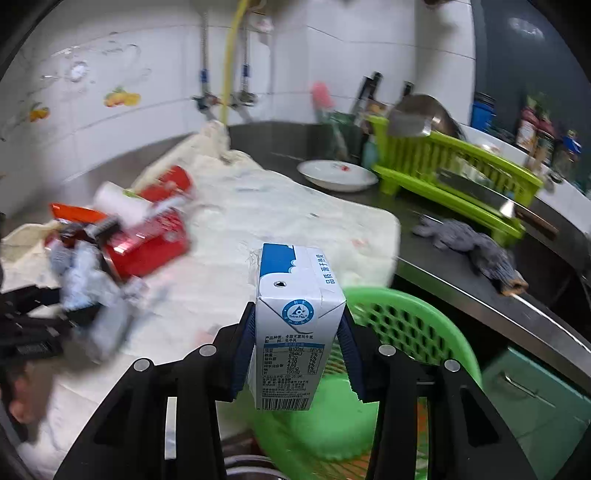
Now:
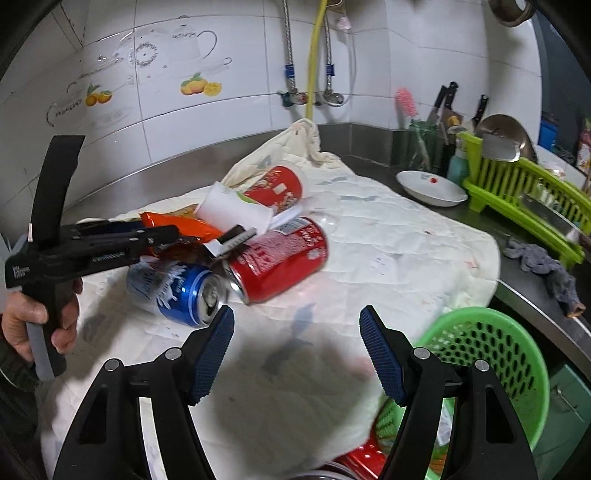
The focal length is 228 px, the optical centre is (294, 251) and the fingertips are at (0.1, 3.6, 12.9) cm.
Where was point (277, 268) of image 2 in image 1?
[138, 250]
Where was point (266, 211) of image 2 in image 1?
[144, 204]
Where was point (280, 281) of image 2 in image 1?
[144, 262]
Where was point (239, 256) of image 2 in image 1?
[108, 240]
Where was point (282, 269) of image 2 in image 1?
[144, 252]
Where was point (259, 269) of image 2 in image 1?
[124, 251]
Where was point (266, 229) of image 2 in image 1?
[140, 219]
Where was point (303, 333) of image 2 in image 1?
[157, 308]
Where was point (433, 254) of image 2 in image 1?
[309, 234]
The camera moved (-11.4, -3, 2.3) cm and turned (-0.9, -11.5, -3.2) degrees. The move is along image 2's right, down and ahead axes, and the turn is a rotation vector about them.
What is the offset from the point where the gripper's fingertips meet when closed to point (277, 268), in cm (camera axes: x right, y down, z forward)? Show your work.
Same point in image 1: (138, 250)
Lens distortion: too large to triangulate
Depth by eye ~ 22.4 cm
Right of the camera = (x - centre x) * depth / focal length = (277 - 294) * 22.4 / 228 = -1.7 cm
Down from the camera = (y - centre y) * depth / focal length = (268 - 251) * 22.4 / 228 = 1.7 cm
Offset = (right, down, depth) - fingertips = (-1.7, 1.7, 22.4) - (0.1, 3.6, 12.9) = (-1.8, -1.9, 9.5) cm
Would closing now pinch that exact spot? no
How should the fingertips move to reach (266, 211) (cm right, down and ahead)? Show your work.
Same point in image 1: (144, 204)
Lens distortion: too large to triangulate
Depth by eye ~ 28.1 cm
Right of the camera ~ -3.6 cm
Down from the camera ~ -5.0 cm
Offset = (right, down, depth) - fingertips = (-3.6, -5.0, 28.1) - (0.1, 3.6, 12.9) = (-3.7, -8.6, 15.2) cm
Would closing now pinch that exact spot? no
